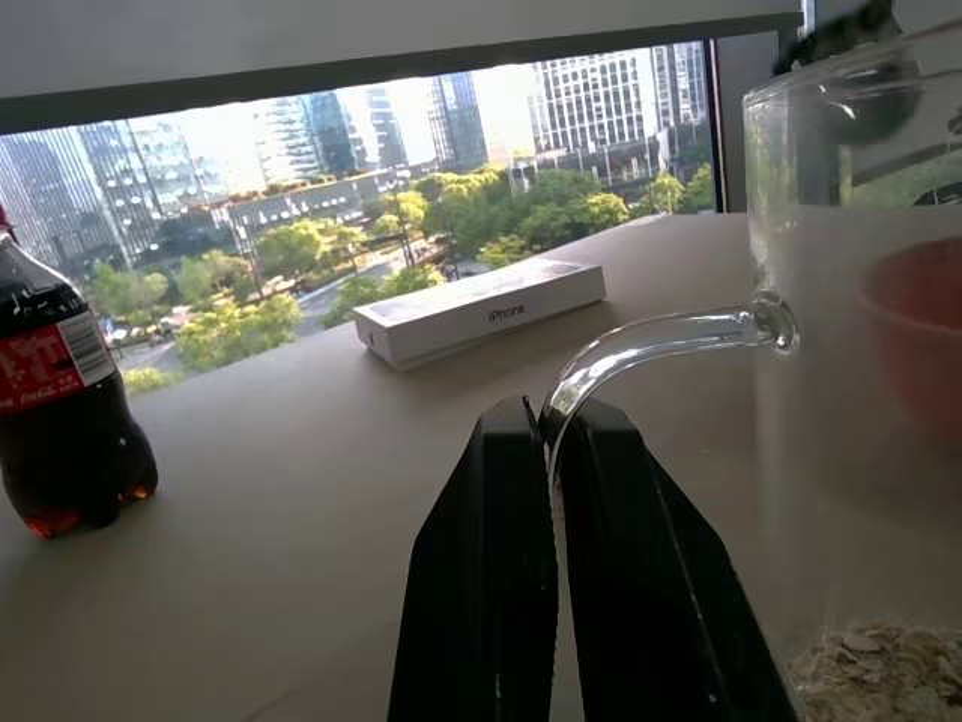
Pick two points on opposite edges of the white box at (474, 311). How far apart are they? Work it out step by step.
Physical size ≈ 18.6 cm
Edge pixels: (366, 342), (602, 276)
Size in the image = √((602 - 366)² + (342 - 276)²) = 245 px
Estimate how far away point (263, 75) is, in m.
0.49
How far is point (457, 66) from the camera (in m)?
0.60
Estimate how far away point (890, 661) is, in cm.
13.0
